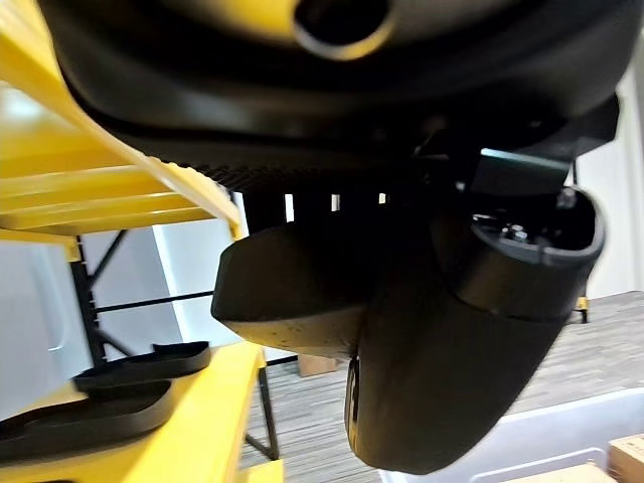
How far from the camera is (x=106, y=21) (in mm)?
46

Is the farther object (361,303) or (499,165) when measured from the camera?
(361,303)

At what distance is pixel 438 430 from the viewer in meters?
0.09

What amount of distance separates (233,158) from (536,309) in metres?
0.07

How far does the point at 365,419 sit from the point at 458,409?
32mm

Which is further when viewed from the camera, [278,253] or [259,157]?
[278,253]

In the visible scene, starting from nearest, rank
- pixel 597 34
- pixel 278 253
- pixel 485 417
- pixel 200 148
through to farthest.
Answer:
pixel 597 34, pixel 200 148, pixel 485 417, pixel 278 253

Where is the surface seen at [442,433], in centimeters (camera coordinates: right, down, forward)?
(3.2, 5.4, 9.1)

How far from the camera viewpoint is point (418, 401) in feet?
0.28

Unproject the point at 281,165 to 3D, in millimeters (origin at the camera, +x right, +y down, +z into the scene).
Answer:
(-12, -20, 69)

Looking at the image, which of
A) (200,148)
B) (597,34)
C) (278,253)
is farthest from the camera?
(278,253)

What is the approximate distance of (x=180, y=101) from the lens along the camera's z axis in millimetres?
55

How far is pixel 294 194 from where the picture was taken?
0.333 ft

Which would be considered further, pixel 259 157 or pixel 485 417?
pixel 485 417

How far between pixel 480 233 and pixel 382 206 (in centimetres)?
3.2

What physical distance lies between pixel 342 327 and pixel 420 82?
78 mm

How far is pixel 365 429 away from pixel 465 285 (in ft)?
0.22

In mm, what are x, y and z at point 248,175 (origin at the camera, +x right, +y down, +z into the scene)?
(-24, -21, 81)

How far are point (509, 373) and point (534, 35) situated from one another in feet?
0.24

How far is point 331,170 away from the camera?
70mm

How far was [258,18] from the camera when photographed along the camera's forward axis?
0.05 m

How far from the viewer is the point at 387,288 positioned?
0.08 m

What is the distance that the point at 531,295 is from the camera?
2.56 inches
